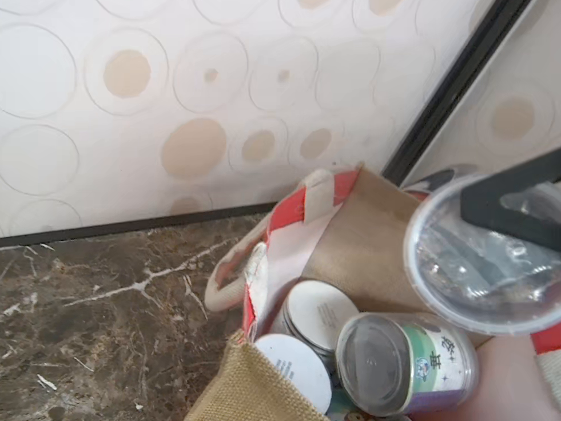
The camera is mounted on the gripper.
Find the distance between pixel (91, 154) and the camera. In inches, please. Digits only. 19.0
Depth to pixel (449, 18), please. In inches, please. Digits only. 25.9
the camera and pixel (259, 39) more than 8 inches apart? yep
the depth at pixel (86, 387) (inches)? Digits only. 14.6
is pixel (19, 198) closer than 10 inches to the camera nope
